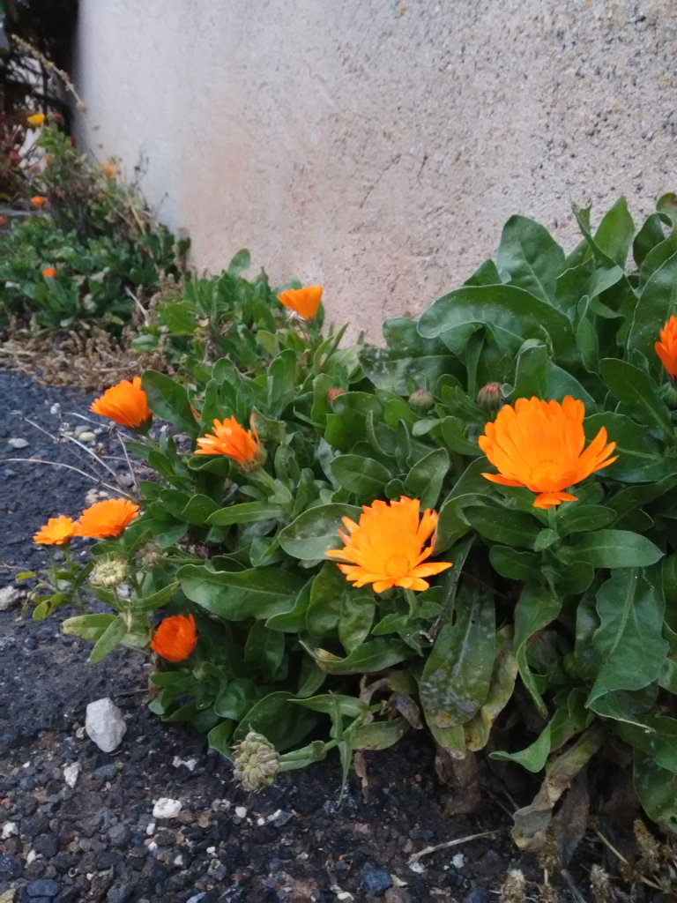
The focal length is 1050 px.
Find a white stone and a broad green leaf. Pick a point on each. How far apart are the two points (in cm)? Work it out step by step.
White stone: at (105, 724), depth ≈ 51.7 cm
Broad green leaf: at (501, 316), depth ≈ 49.0 cm
Difference across the image ≈ 27.4 cm
Depth difference = 51.7 - 49.0 = 2.7 cm
Total distance = √(difference across the image² + depth difference²) = √(27.4² + 2.7²) = 27.5 cm
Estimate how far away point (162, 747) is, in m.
0.51
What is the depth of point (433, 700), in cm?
45.0
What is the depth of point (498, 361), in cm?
49.2
